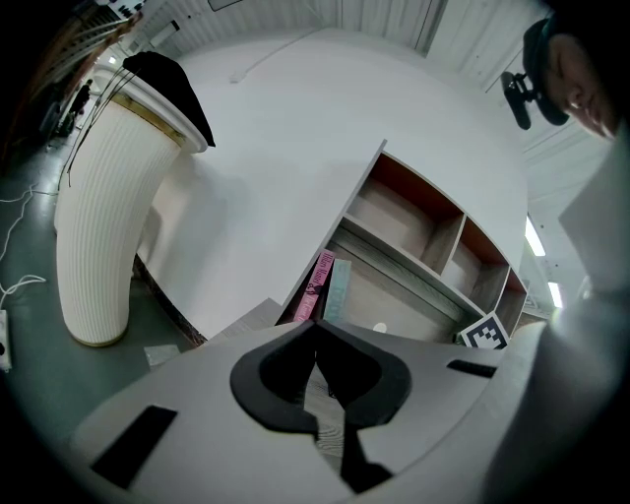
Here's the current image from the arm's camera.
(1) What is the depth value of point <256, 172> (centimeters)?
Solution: ~50.9 cm
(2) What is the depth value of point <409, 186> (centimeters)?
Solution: ~38.4 cm
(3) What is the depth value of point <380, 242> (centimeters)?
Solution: ~35.3 cm
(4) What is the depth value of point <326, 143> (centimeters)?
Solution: ~48.9 cm
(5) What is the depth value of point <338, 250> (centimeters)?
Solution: ~46.7 cm
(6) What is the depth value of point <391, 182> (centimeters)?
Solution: ~42.7 cm
